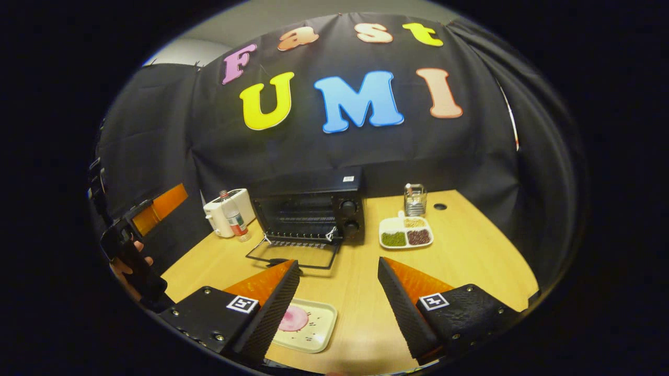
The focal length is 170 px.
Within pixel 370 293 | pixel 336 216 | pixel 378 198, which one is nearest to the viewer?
pixel 370 293

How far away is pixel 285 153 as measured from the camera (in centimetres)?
73.2

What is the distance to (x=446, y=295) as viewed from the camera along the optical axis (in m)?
0.061

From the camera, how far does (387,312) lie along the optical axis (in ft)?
0.743

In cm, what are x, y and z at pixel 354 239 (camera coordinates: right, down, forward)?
(5.1, 15.3, 45.2)

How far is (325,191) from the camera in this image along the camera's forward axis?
42.1cm

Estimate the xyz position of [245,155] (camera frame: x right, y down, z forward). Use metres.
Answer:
(-0.478, -0.214, 0.773)

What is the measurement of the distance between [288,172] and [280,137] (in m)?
0.195

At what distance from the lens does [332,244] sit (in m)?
0.433

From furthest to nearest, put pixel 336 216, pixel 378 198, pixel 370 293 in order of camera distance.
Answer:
1. pixel 378 198
2. pixel 336 216
3. pixel 370 293

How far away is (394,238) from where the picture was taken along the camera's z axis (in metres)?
0.438

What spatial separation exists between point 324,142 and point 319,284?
1.959ft

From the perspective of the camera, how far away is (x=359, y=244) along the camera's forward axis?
1.511 ft

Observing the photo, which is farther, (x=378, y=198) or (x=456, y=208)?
(x=378, y=198)

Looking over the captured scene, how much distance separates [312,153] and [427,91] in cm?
60.7

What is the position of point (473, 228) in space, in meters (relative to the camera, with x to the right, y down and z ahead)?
(0.433, 0.134, 0.385)

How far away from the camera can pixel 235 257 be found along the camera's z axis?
1.430 ft

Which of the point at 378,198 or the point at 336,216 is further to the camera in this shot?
the point at 378,198

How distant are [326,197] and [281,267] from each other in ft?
0.987

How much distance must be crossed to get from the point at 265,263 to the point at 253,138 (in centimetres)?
66.3

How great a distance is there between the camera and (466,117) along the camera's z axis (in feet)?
1.660

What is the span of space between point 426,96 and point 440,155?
29.5cm

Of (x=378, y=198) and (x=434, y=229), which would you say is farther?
(x=378, y=198)
